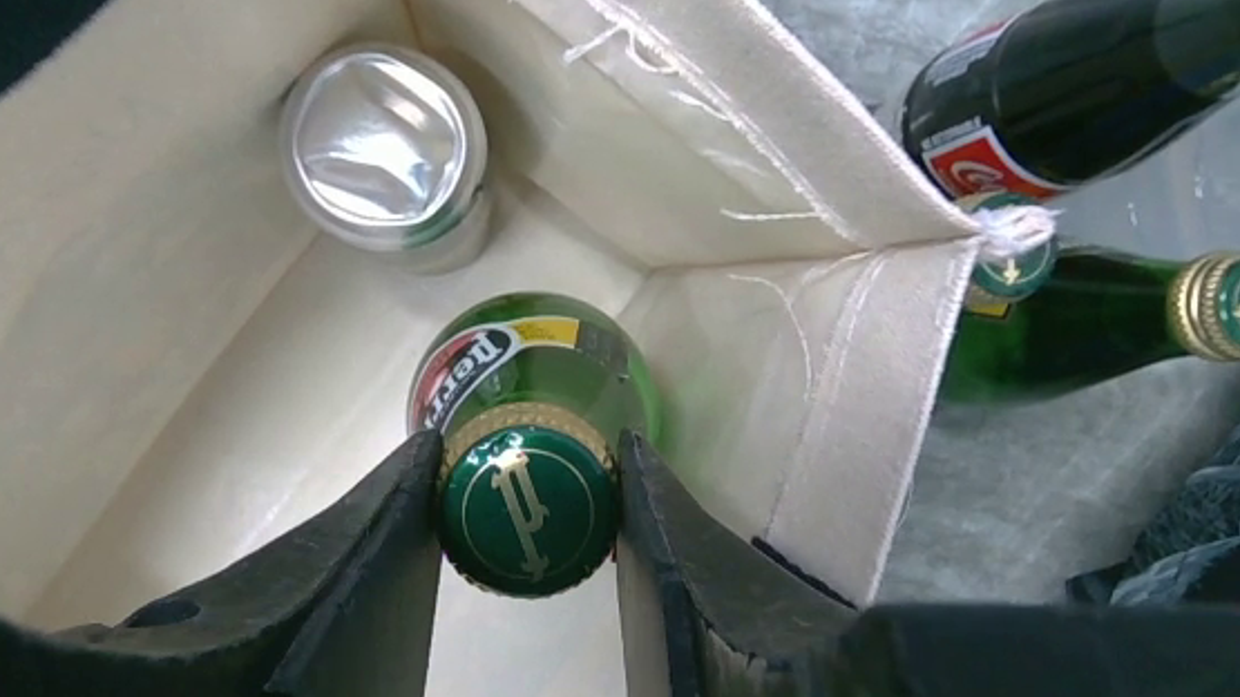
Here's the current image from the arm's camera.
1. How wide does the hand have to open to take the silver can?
2.1 inches
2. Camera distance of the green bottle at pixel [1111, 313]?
9.9 inches
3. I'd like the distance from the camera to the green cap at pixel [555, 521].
4.0 inches
